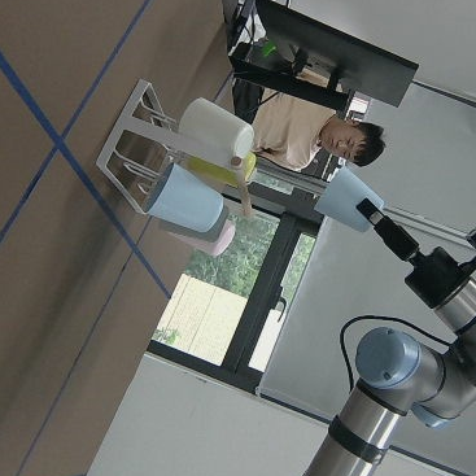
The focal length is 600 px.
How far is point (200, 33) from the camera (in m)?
0.959
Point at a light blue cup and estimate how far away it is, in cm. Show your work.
Pixel: (345, 190)
Endpoints: (339, 220), (363, 184)
Size in pixels = √((363 − 339)² + (220 − 184)²) = 43 px
True size ≈ 6.8 cm
Depth = focal length × true size ÷ size in pixels = 600 × 6.8 ÷ 43 = 94.9 cm
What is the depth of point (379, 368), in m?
0.708
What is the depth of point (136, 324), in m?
1.202
